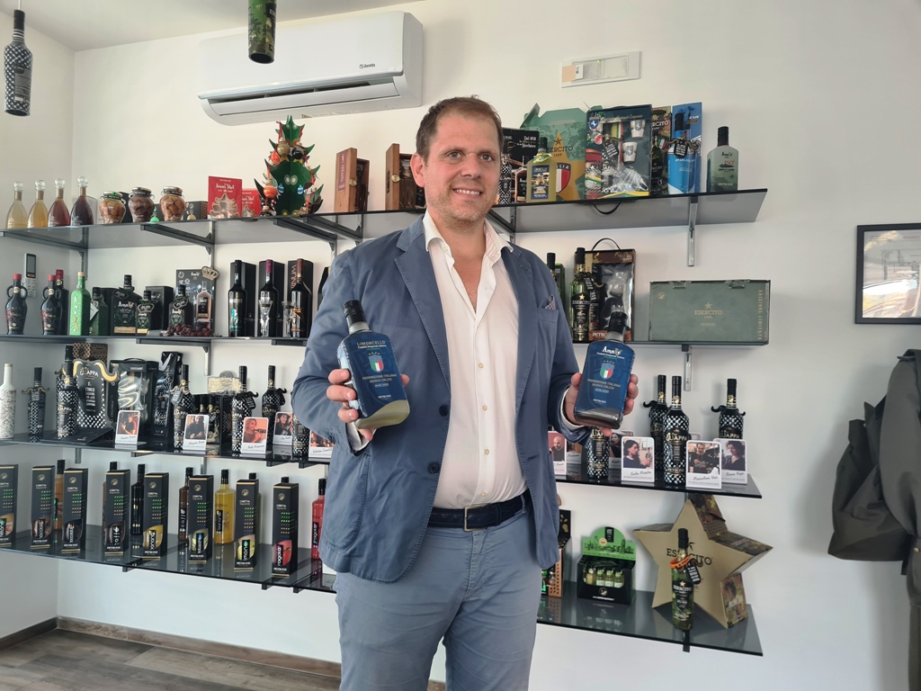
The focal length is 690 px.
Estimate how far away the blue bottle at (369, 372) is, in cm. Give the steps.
Opposite edges: (352, 300), (385, 427)
Physical size ≈ 19.8 cm
Size in pixels = √((385 − 352)² + (427 − 300)²) = 131 px
Distance from the camera = focal length × physical size / size in pixels = 690 × 19.8 / 131 = 104.3 cm
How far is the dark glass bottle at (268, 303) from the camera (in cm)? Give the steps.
Opposite edges: (270, 259), (269, 337)
Physical size ≈ 28.1 cm
Size in pixels = √((270 − 269)² + (337 − 259)²) = 78 px
Distance from the camera = focal length × physical size / size in pixels = 690 × 28.1 / 78 = 248.6 cm
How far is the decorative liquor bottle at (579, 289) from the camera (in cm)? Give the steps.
Opposite edges: (580, 247), (580, 342)
Physical size ≈ 29.3 cm
Size in pixels = 342 − 247 = 95 px
Distance from the camera = focal length × physical size / size in pixels = 690 × 29.3 / 95 = 212.8 cm
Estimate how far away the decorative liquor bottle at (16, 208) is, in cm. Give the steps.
Opposite edges: (16, 182), (16, 229)
Physical size ≈ 19.0 cm
Size in pixels = 229 − 182 = 47 px
Distance from the camera = focal length × physical size / size in pixels = 690 × 19.0 / 47 = 278.9 cm
